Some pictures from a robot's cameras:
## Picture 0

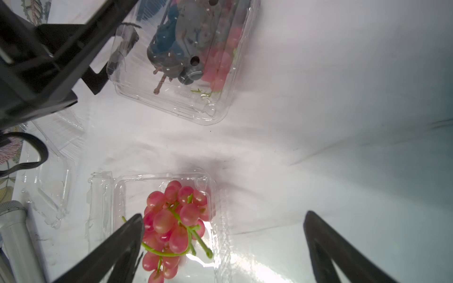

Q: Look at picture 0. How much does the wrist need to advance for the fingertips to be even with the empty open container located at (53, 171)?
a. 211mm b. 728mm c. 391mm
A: a
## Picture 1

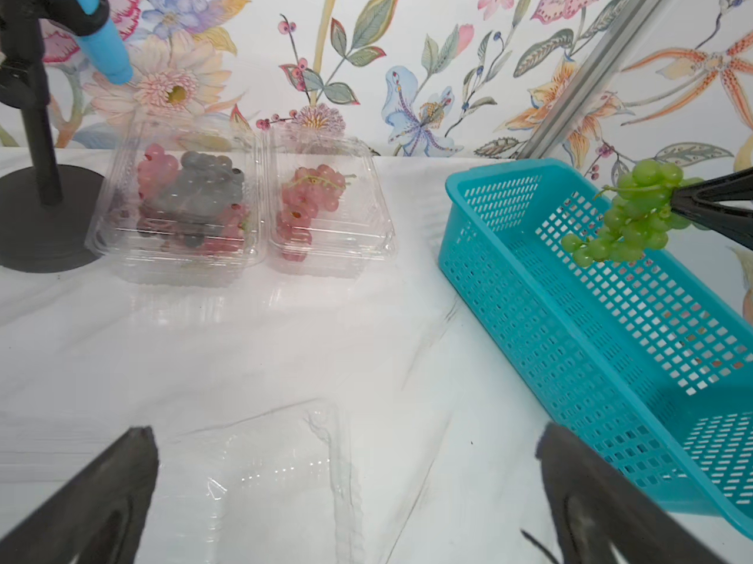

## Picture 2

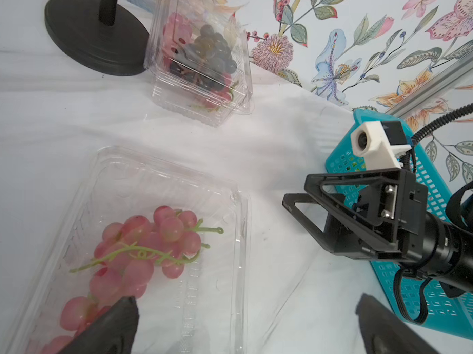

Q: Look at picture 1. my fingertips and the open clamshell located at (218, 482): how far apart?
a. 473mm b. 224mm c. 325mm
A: b
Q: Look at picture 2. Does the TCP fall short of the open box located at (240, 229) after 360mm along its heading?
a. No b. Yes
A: a
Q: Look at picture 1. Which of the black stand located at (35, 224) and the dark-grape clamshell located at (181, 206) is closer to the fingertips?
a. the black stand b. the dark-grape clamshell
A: b
